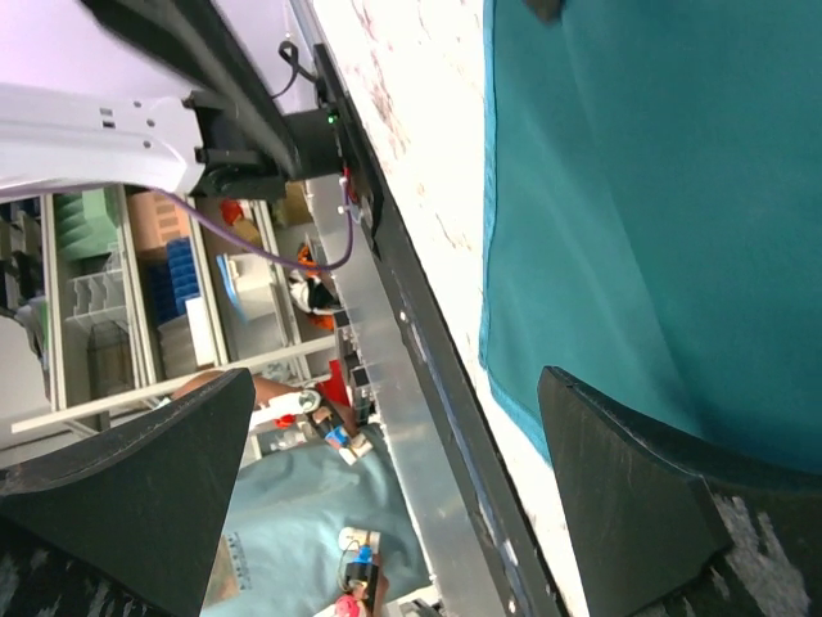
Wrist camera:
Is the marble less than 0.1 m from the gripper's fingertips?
Nope.
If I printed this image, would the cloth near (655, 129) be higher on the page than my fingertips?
Yep.
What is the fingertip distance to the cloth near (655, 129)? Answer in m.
0.095 m.
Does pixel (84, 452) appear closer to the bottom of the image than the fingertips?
Yep.
